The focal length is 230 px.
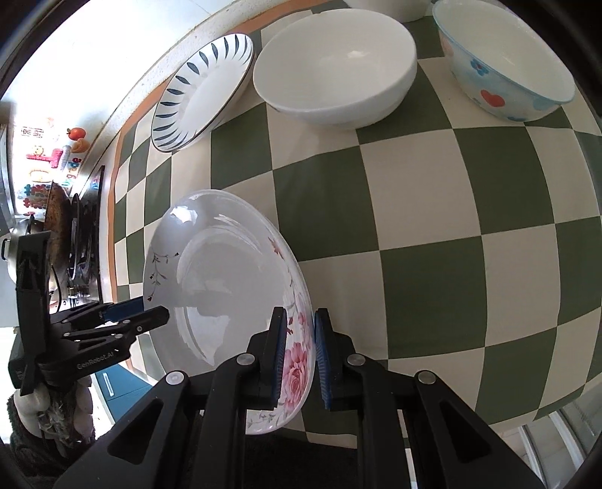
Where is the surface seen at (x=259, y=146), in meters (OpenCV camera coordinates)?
(-0.036, -0.097, 0.193)

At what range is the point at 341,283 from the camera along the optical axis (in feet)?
0.53

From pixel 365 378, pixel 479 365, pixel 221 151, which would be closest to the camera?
pixel 365 378

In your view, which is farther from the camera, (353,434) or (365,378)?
(353,434)

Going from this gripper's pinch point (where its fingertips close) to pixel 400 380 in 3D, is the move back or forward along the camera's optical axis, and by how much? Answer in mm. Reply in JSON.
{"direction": "back", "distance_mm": 63}

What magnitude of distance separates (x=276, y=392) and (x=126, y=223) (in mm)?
388

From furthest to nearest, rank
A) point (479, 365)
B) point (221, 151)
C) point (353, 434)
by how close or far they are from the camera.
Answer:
1. point (221, 151)
2. point (353, 434)
3. point (479, 365)

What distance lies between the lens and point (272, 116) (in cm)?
18.7

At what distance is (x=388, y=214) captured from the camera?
14.9 cm

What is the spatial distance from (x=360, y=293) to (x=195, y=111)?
28.5 cm

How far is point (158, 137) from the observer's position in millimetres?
237

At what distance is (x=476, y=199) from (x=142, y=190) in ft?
1.31

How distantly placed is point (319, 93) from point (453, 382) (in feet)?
0.78

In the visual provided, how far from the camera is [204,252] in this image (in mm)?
169

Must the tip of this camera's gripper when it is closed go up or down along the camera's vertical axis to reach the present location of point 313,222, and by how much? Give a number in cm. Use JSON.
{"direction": "up", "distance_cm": 6.0}

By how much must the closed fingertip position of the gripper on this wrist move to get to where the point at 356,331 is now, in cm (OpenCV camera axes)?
(4.0, 1.9, 2.9)

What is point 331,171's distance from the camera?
165 mm

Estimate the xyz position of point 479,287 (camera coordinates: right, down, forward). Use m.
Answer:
(0.121, 0.023, 0.121)

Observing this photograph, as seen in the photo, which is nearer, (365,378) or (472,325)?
(365,378)

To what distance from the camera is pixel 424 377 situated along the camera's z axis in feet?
0.20

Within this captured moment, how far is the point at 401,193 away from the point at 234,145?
0.526 ft

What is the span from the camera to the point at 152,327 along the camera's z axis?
160 millimetres

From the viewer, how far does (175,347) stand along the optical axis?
180 millimetres

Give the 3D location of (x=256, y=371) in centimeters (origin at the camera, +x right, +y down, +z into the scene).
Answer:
(-1.5, 4.1, 7.2)

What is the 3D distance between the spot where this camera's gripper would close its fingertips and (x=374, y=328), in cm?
5.9

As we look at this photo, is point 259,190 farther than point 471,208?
Yes

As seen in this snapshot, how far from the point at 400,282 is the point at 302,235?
7.9 cm
